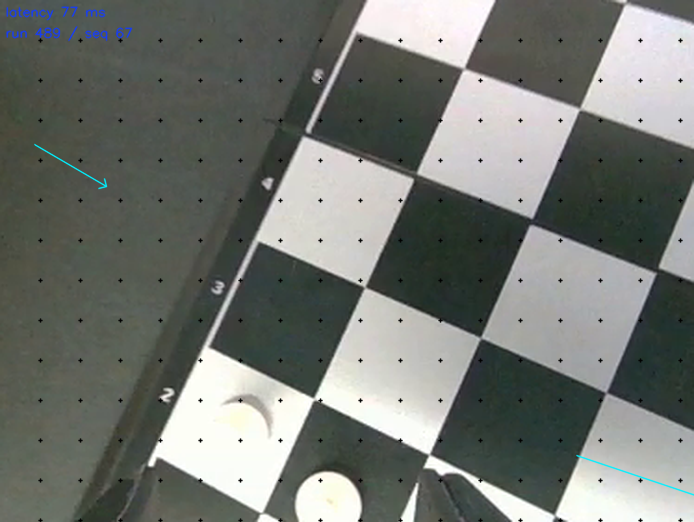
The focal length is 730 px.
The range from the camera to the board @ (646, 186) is 18.8 cm.
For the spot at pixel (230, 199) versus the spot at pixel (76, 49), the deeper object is the spot at pixel (76, 49).
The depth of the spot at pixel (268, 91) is 22.0 cm.
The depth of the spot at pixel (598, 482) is 17.6 cm.
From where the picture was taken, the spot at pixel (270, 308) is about 19.1 cm away.
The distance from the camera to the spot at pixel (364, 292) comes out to 19.0 cm.
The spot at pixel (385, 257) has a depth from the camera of 19.1 cm.
